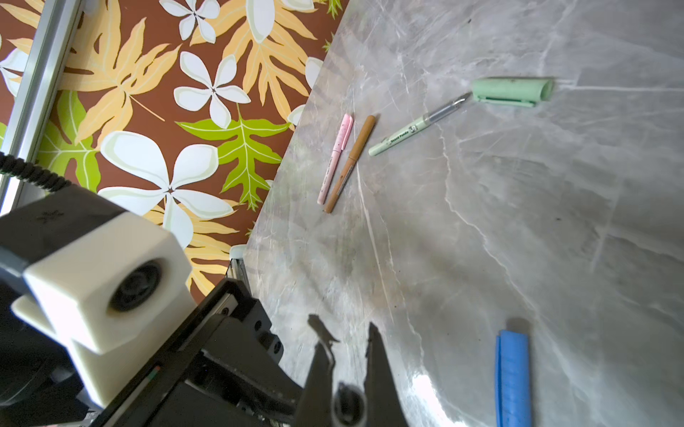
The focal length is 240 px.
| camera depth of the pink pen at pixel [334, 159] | 36.8 cm. |
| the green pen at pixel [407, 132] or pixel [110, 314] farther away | The green pen at pixel [407, 132]. |
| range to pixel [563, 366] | 12.8 cm. |
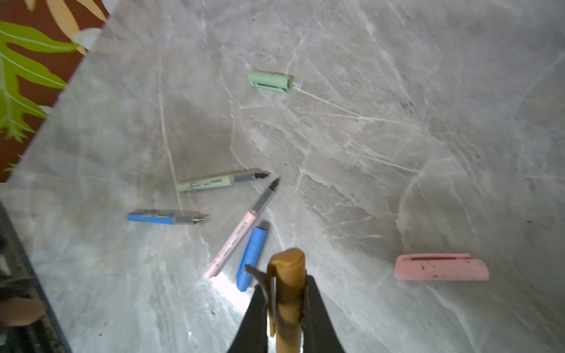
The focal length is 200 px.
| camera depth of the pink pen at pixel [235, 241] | 20.7 cm. |
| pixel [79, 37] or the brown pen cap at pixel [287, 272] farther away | Pixel [79, 37]. |
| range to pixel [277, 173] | 21.7 cm. |
